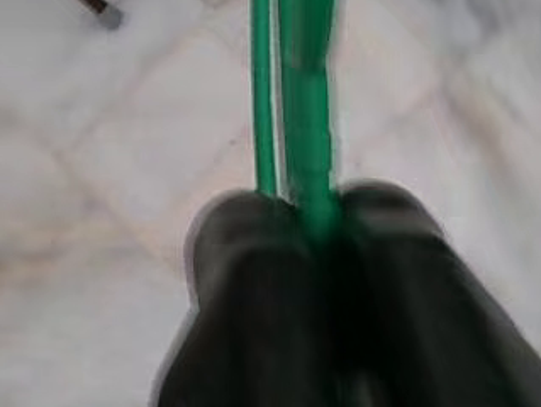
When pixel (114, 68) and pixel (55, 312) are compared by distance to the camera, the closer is pixel (55, 312).
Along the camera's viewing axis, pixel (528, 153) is 880 mm out.
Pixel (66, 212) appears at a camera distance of 791 mm.
